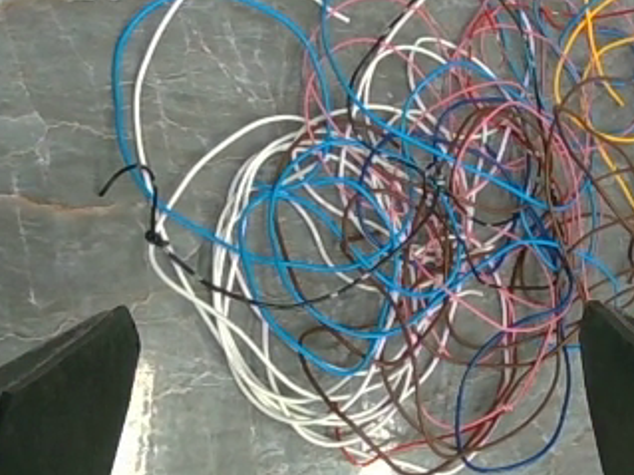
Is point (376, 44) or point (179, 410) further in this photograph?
point (376, 44)

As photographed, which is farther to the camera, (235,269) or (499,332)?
(499,332)

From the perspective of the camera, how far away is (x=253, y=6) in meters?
0.30

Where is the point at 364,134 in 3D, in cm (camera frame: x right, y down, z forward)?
(2.0, -4.4, 33.0)

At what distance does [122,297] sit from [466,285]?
154 mm

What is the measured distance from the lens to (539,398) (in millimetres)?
368

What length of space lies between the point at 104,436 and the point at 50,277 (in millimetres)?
141

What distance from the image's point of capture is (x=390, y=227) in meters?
0.32

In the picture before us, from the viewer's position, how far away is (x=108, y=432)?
13.6 cm

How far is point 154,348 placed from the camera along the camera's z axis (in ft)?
0.91

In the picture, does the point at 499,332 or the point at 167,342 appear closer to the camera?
the point at 167,342

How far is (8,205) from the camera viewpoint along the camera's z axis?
0.848ft

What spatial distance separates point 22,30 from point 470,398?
232 millimetres

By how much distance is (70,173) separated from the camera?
269 mm

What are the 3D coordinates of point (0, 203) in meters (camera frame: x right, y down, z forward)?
(-0.102, -0.011, 0.258)

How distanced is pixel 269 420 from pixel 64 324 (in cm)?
8.4

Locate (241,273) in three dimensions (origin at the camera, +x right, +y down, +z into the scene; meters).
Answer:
(-0.028, 0.014, 0.297)

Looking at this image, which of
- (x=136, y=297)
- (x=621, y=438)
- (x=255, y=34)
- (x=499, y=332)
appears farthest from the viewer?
(x=499, y=332)

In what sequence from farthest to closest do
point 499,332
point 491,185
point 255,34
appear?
point 491,185
point 499,332
point 255,34

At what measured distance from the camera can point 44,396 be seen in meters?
0.11

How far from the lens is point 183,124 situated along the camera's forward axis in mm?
291

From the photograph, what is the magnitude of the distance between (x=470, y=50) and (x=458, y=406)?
6.46 inches
